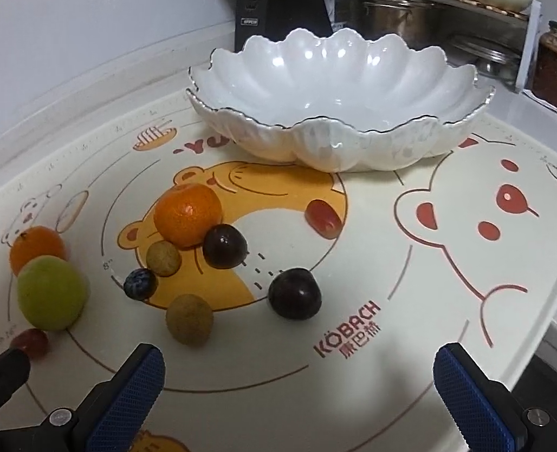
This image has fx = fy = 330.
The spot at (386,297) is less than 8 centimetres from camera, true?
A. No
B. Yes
A
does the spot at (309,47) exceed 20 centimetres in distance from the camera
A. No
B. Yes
B
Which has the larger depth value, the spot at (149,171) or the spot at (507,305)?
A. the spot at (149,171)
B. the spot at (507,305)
A
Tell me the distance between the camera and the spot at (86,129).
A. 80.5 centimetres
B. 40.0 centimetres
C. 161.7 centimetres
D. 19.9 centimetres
B
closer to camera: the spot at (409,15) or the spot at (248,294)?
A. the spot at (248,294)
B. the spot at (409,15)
A
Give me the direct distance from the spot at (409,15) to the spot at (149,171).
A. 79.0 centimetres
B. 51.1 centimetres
B
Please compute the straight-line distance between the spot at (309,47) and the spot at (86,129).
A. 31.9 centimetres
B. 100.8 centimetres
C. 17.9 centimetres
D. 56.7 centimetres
A
